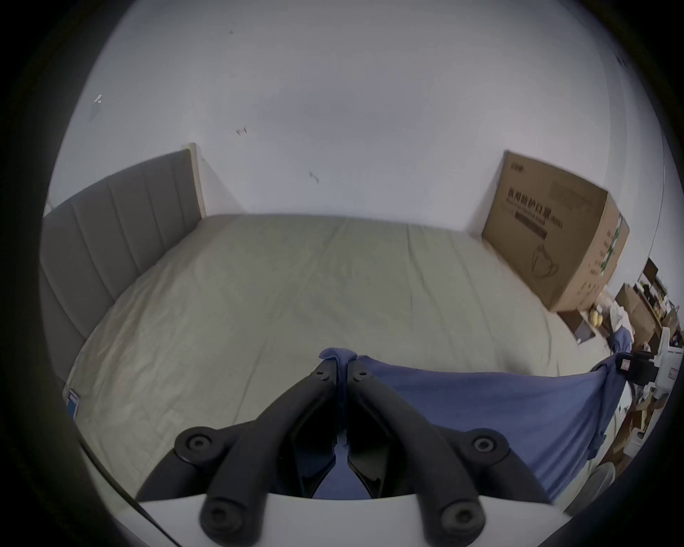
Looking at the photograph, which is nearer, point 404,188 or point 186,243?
point 186,243

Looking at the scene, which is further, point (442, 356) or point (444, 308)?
point (444, 308)

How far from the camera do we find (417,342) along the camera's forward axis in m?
0.38

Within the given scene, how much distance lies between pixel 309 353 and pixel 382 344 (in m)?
0.14

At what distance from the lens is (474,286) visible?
55.1 centimetres

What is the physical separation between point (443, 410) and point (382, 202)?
0.84 m

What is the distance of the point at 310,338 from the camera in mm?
376

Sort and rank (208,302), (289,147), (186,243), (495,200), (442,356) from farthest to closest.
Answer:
(495,200)
(289,147)
(186,243)
(208,302)
(442,356)

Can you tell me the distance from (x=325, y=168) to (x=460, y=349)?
2.674 feet

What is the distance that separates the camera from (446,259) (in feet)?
2.18

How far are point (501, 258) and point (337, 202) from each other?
0.81 meters

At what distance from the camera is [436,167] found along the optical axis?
769 mm

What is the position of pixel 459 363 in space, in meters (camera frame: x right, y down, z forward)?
(0.236, 0.182, 0.340)

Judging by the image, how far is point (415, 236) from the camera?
0.79 m

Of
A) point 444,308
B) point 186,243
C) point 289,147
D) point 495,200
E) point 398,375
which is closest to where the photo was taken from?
point 398,375

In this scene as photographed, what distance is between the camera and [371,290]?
50.1 cm

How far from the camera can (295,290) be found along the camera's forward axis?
0.48m

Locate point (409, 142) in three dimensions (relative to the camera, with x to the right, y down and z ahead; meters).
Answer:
(0.283, -0.560, 0.711)

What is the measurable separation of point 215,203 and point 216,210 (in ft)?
0.12

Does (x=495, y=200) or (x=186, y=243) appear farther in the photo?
(x=495, y=200)

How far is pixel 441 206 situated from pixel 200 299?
104.0cm

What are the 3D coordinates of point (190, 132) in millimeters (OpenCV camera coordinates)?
(-723, -677, 616)

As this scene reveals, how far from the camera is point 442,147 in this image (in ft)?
2.33
